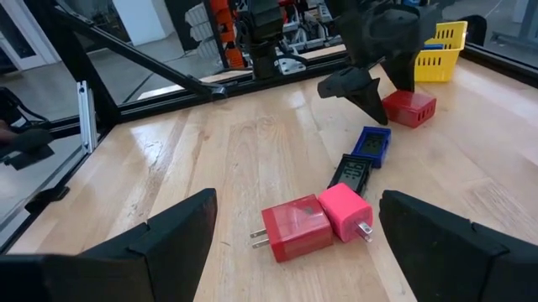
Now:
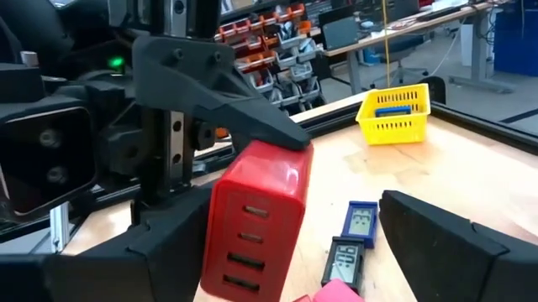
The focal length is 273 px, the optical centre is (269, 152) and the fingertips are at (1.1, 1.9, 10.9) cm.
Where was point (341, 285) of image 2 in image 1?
[347, 188]
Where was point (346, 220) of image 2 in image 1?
[358, 142]
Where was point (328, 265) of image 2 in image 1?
[335, 176]
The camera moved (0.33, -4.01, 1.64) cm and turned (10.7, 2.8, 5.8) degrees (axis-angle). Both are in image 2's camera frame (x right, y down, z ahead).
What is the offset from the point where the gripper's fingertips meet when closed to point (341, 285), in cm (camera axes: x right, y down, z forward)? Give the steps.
Match in image 1: (347, 188)
Lens distortion: small
Corrected for the turn = (347, 188) rotated by (-10.7, -2.8, -5.8) degrees = (342, 233)
Shift in y = 233 - 285 = -52 px
Pixels from centre = 233 - 152 = 81 px
Depth = (focal length * move down - pixels from centre * move ahead) / shift = (273 * (-4.01) - 81 * 1.64) / (-52) = (-1094.73 - 132.84) / (-52) = -1227.57 / (-52) = 23.6 cm
Right of the camera = (x - centre x) * depth / focal length = (341 - 269) * 23.6 / 273 = 6.2 cm
Down from the camera = (y - centre y) * depth / focal length = (285 - 152) * 23.6 / 273 = 11.5 cm
Offset = (right, down, depth) - fingertips = (6.2, 11.5, 23.6) - (1.1, 1.9, 10.9) = (5.1, 9.6, 12.7) cm
Between the fingers? no
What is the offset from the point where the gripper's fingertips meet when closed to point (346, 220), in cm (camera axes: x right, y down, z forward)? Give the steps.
Match in image 1: (358, 142)
Lens distortion: small
Corrected for the turn = (358, 142) rotated by (-10.7, -2.8, -5.8) degrees = (345, 185)
Shift in y = 185 - 220 = -35 px
Pixels from centre = 185 - 152 = 33 px
Depth = (focal length * move down - pixels from centre * move ahead) / shift = (273 * (-4.01) - 33 * 1.64) / (-35) = (-1094.73 - 54.12) / (-35) = -1148.85 / (-35) = 32.8 cm
Right of the camera = (x - centre x) * depth / focal length = (346 - 269) * 32.8 / 273 = 9.3 cm
Down from the camera = (y - centre y) * depth / focal length = (220 - 152) * 32.8 / 273 = 8.2 cm
Offset = (right, down, depth) - fingertips = (9.3, 8.2, 32.8) - (1.1, 1.9, 10.9) = (8.2, 6.3, 21.9) cm
Between the fingers? no
